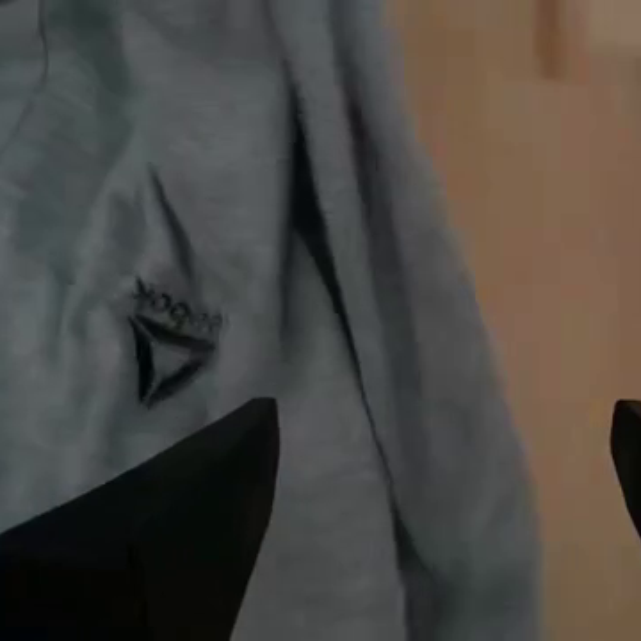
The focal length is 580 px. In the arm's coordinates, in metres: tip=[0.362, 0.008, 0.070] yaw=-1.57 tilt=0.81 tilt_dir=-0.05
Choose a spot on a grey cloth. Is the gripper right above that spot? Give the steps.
Grey cloth: pixel (72, 194)
Where the gripper would land: (414, 491)
Error right in the image ≈ -0.125 m
Error up in the image ≈ 0.101 m
Image right, in the arm's axes = (cos(yaw), sin(yaw)) = (cos(-1.57), sin(-1.57)) = (0.001, -1.000)
Image up, in the arm's axes = (-sin(yaw), cos(yaw)) = (1.000, 0.001)
Move = error right × image right + error up × image up = -0.125 × (0.001, -1.000) + 0.101 × (1.000, 0.001) = (0.101, 0.125) m
New position = tip + move = (0.362, 0.008) + (0.101, 0.125) = (0.463, 0.133) m
Distance to move = √(0.101² + 0.125²) = 0.161 m
Lined up (within 0.02 m)? 0.161 ≥ 0.02, so no
